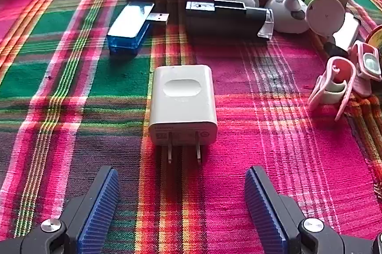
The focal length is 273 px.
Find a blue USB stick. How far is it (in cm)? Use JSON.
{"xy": [130, 29], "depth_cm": 18.2}
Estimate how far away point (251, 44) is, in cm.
19.5
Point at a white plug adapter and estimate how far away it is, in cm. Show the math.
Pixel: (182, 105)
Edge pixels: (149, 113), (216, 113)
Size in pixels = 216 - 149 = 67 px
Real size: about 3.1 cm
Depth = focal length * real size / size in pixels = 273 * 3.1 / 67 = 12.6 cm
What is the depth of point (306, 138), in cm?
13.9
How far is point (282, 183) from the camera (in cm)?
12.2
